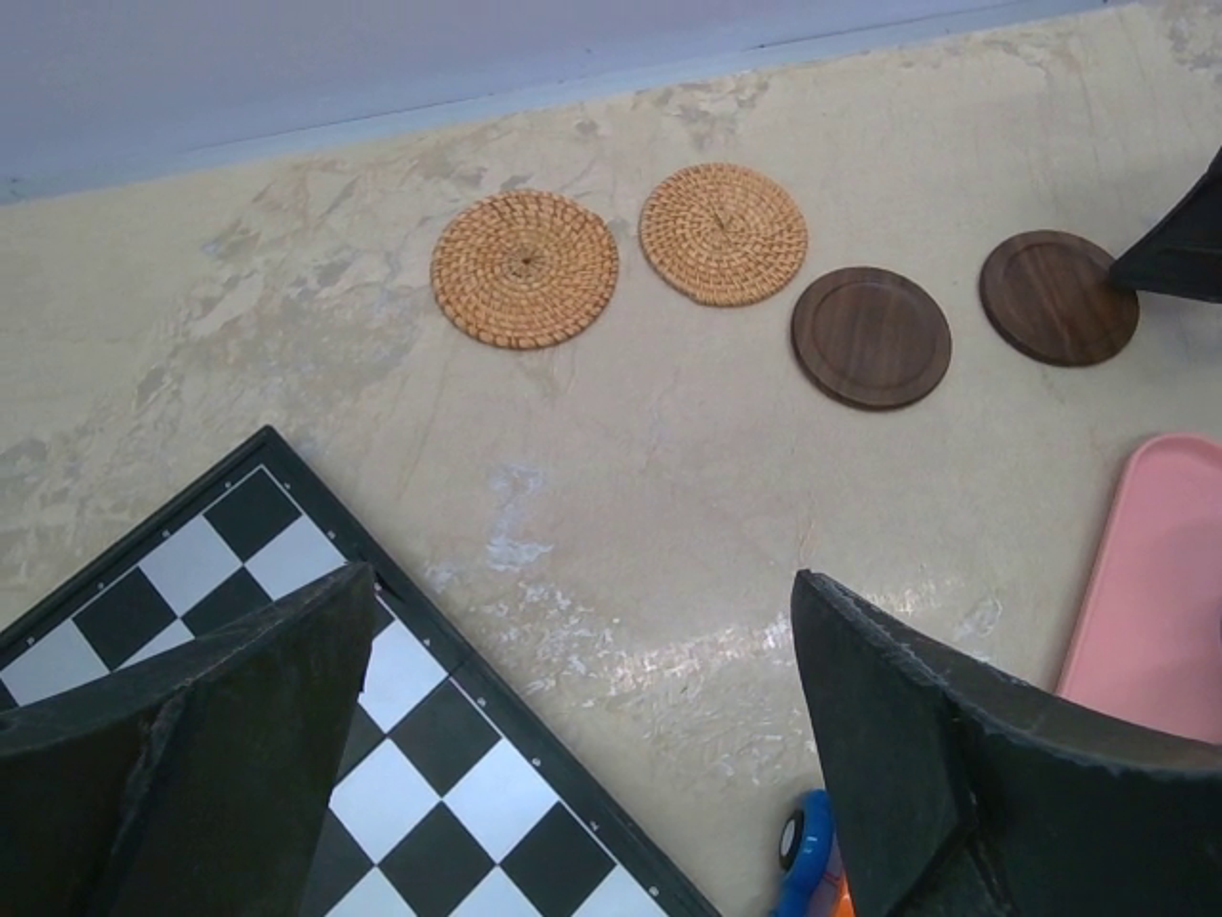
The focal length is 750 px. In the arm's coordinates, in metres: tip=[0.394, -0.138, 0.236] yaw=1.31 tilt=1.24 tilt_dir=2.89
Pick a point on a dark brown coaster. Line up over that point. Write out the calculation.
Dark brown coaster: at (871, 335)
Where the gripper would land: (604, 698)
Offset right in the image ≈ 0.147 m
Offset up in the image ≈ 0.193 m
Image right, in the arm's axes = (cos(yaw), sin(yaw)) = (cos(1.31), sin(1.31)) = (0.258, 0.966)
Image up, in the arm's axes = (-sin(yaw), cos(yaw)) = (-0.966, 0.258)
Move = offset right × image right + offset up × image up = 0.147 × (0.258, 0.966) + 0.193 × (-0.966, 0.258) = (-0.149, 0.192) m
Target = tip + move = (0.394, -0.138) + (-0.149, 0.192) = (0.245, 0.054) m
Distance to move = √((-0.149)² + 0.192²) = 0.243 m
Lined up before the move (within 0.02 m)? 0.243 ≥ 0.02, so no
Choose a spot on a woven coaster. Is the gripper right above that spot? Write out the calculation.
Woven coaster: at (524, 262)
Where the gripper would land: (604, 698)
Offset right in the image ≈ -0.048 m
Offset up in the image ≈ 0.239 m
Image right, in the arm's axes = (cos(yaw), sin(yaw)) = (cos(1.31), sin(1.31)) = (0.258, 0.966)
Image up, in the arm's axes = (-sin(yaw), cos(yaw)) = (-0.966, 0.258)
Move = offset right × image right + offset up × image up = -0.048 × (0.258, 0.966) + 0.239 × (-0.966, 0.258) = (-0.243, 0.015) m
Target = tip + move = (0.394, -0.138) + (-0.243, 0.015) = (0.151, -0.123) m
Distance to move = √((-0.243)² + 0.015²) = 0.243 m
Lined up (within 0.02 m)? 0.243 ≥ 0.02, so no
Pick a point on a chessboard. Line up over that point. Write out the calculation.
Chessboard: at (464, 812)
Where the gripper would land: (604, 698)
Offset right in the image ≈ -0.058 m
Offset up in the image ≈ -0.049 m
Image right, in the arm's axes = (cos(yaw), sin(yaw)) = (cos(1.31), sin(1.31)) = (0.258, 0.966)
Image up, in the arm's axes = (-sin(yaw), cos(yaw)) = (-0.966, 0.258)
Move = offset right × image right + offset up × image up = -0.058 × (0.258, 0.966) + (-0.049) × (-0.966, 0.258) = (0.032, -0.069) m
Target = tip + move = (0.394, -0.138) + (0.032, -0.069) = (0.426, -0.207) m
Distance to move = √(0.032² + (-0.069)²) = 0.076 m
Lined up before the move (within 0.02 m)? 0.076 ≥ 0.02, so no
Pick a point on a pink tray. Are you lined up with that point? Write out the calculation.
Pink tray: at (1142, 663)
Where the gripper would land: (604, 698)
Offset right in the image ≈ 0.261 m
Offset up in the image ≈ 0.015 m
Image right, in the arm's axes = (cos(yaw), sin(yaw)) = (cos(1.31), sin(1.31)) = (0.258, 0.966)
Image up, in the arm's axes = (-sin(yaw), cos(yaw)) = (-0.966, 0.258)
Move = offset right × image right + offset up × image up = 0.261 × (0.258, 0.966) + 0.015 × (-0.966, 0.258) = (0.053, 0.256) m
Target = tip + move = (0.394, -0.138) + (0.053, 0.256) = (0.447, 0.118) m
Distance to move = √(0.053² + 0.256²) = 0.261 m
Lined up (within 0.02 m)? 0.261 ≥ 0.02, so no
